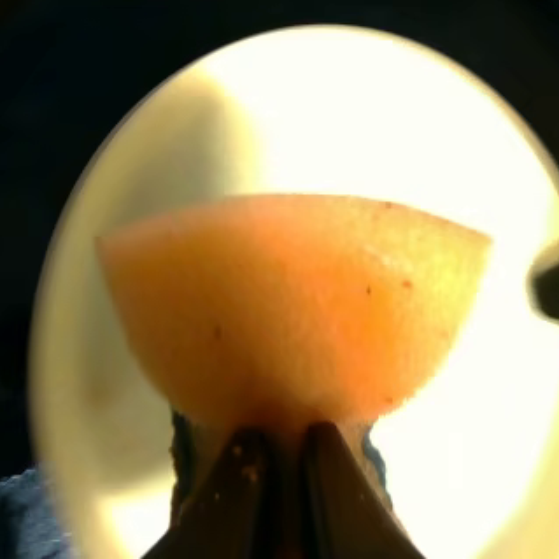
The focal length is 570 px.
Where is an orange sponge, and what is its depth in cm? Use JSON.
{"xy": [293, 297], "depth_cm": 8.9}
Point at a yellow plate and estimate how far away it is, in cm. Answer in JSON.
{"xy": [321, 109], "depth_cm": 19.4}
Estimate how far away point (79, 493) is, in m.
0.14
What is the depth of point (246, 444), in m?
0.08
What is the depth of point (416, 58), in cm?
21.4
